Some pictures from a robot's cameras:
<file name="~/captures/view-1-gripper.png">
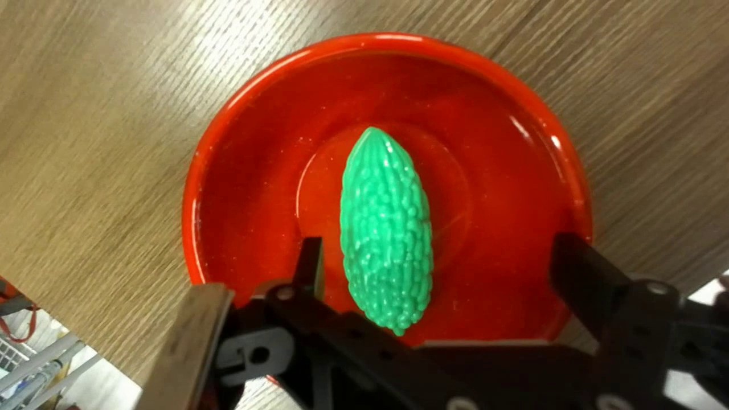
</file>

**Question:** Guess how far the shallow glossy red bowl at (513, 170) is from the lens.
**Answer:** 17.3cm

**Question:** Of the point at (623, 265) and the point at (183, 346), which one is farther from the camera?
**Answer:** the point at (623, 265)

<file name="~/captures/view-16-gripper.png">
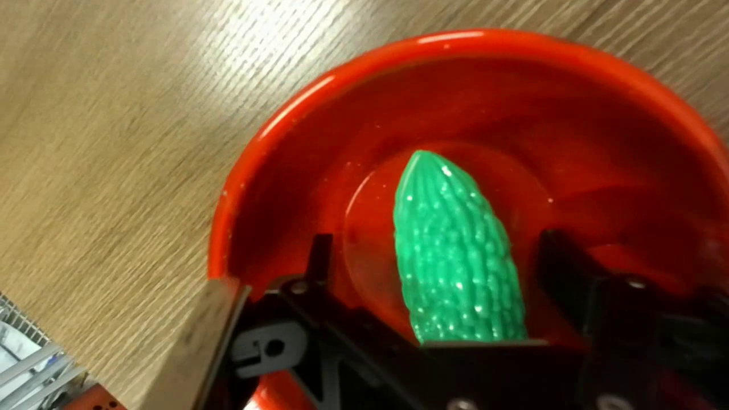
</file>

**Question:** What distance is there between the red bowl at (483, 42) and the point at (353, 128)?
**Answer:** 5.3cm

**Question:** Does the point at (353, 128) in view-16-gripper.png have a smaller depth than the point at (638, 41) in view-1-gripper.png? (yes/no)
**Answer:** yes

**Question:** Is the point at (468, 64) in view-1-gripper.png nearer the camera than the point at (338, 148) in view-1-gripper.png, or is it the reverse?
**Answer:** the point at (468, 64) in view-1-gripper.png

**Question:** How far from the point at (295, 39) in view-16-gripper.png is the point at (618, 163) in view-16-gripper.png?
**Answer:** 12.1cm

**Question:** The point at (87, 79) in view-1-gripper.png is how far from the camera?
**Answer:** 20.6cm

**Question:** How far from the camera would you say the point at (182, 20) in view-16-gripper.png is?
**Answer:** 16.8cm

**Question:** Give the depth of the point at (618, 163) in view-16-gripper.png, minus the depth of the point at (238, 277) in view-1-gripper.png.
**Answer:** -6.2cm

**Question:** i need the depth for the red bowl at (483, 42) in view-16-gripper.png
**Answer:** 10.2cm

